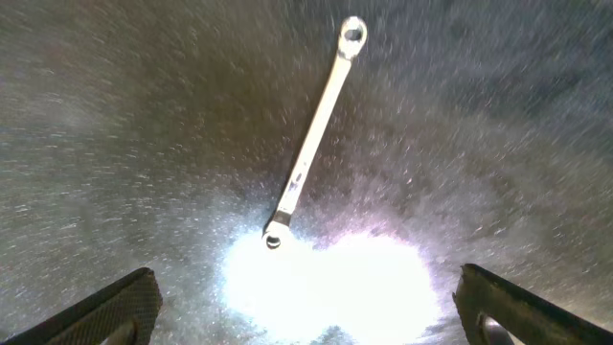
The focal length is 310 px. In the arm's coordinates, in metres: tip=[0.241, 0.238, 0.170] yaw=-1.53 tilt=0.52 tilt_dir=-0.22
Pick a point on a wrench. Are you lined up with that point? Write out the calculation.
Wrench: at (311, 134)
Spot straight below the gripper: (285, 222)
Offset right in the image ≈ 0.021 m
Offset up in the image ≈ 0.072 m
Image right, in the arm's axes = (cos(yaw), sin(yaw)) = (cos(-1.53), sin(-1.53)) = (0.041, -0.999)
Image up, in the arm's axes = (-sin(yaw), cos(yaw)) = (0.999, 0.041)
Move = offset right · image right + offset up · image up = 0.021 · (0.041, -0.999) + 0.072 · (0.999, 0.041) = (0.073, -0.018) m
Goal = tip + move = (0.241, 0.238) + (0.073, -0.018) = (0.314, 0.220) m
Distance to move = √(0.073² + (-0.018)²) = 0.075 m
Lined up (within 0.02 m)? 0.075 ≥ 0.02, so no
